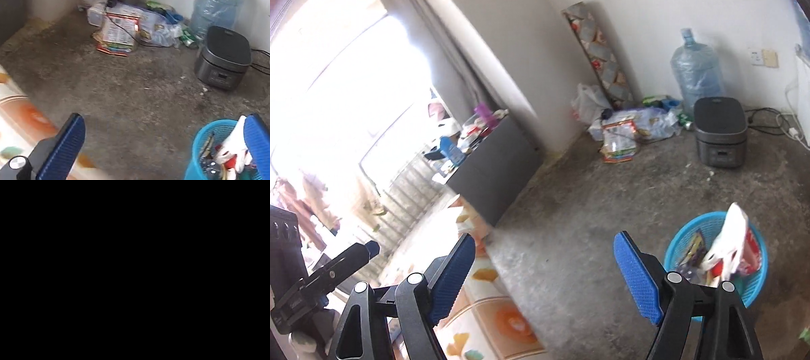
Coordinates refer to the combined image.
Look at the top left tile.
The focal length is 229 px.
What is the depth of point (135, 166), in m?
0.72
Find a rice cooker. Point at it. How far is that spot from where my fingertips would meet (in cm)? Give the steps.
Where the fingertips would meet: pixel (161, 117), depth ≈ 13.1 cm
Rice cooker: pixel (223, 59), depth ≈ 95.7 cm
Ahead = object depth - fingertip depth = 95.7 - 13.1 = 82.6 cm
Right of the fingertips ≈ 26.3 cm
Down from the fingertips ≈ -3.0 cm
Total distance = sqrt(ahead^2 + right^2 + down^2) = sqrt(82.6^2 + 26.3^2 + (-3.0)^2) = 86.7 cm
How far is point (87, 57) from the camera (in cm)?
108.1
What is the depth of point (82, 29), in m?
1.24
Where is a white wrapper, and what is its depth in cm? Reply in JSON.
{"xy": [230, 148], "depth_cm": 61.2}
